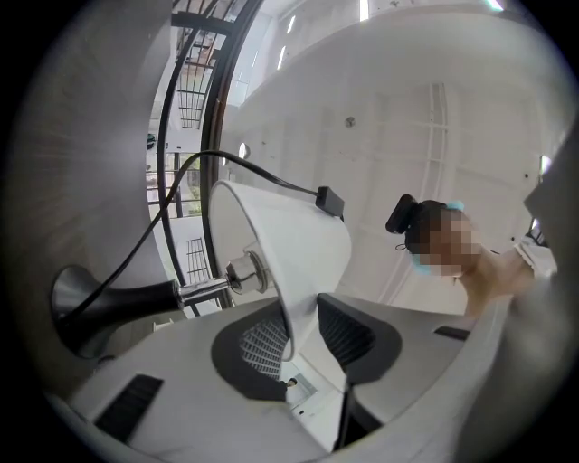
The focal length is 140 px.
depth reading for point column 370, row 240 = 237 cm
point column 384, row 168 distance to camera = 200 cm
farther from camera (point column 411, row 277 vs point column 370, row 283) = point column 370, row 283
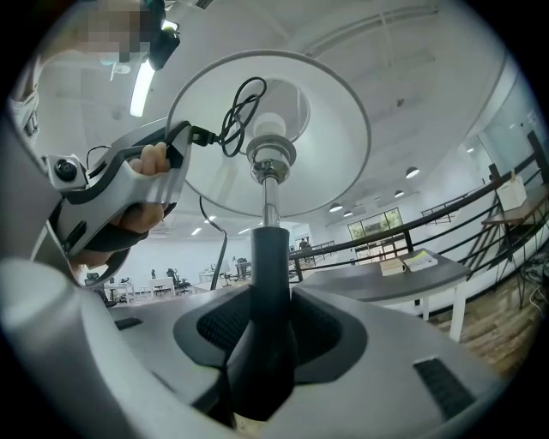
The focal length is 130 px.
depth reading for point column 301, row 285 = 116 cm
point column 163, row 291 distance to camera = 470 cm
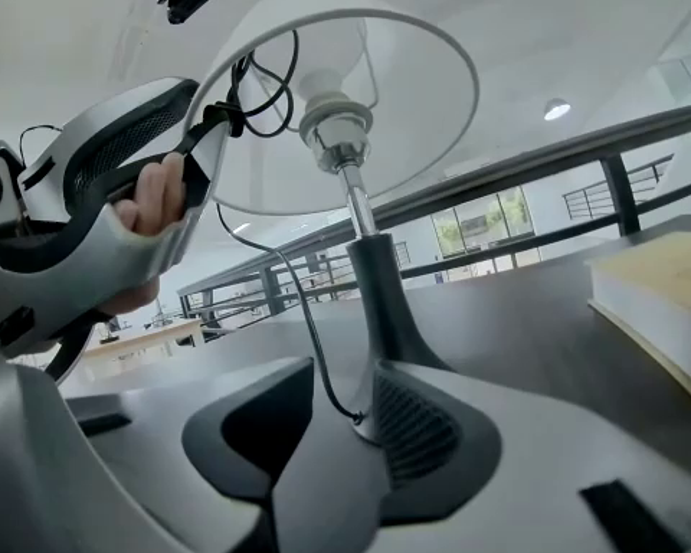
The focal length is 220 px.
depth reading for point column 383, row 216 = 68 cm
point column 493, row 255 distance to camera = 56 cm
